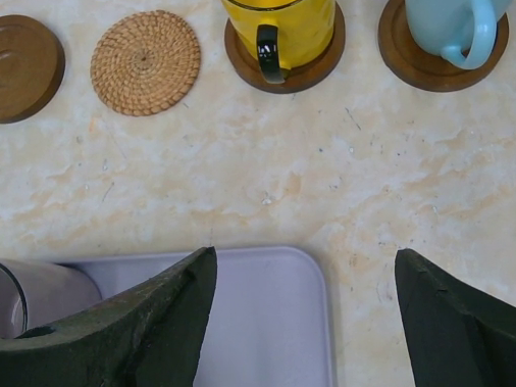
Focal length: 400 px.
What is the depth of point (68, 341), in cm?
6.4
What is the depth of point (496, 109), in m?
0.333
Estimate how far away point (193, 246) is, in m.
0.337
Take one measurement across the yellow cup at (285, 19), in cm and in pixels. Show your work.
Actual span ≈ 8.1 cm
Opposite edges: (230, 19), (333, 19)
Span in the image = 333 - 230 = 103 px
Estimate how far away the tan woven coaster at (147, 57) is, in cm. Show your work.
Actual span ≈ 10.7 cm
Opposite edges: (91, 71), (200, 56)
Span in the image = sqrt((200 - 91)^2 + (71 - 56)^2) = 110 px
Depth = focal length * actual span / span in the image = 400 * 10.7 / 110 = 38.9 cm
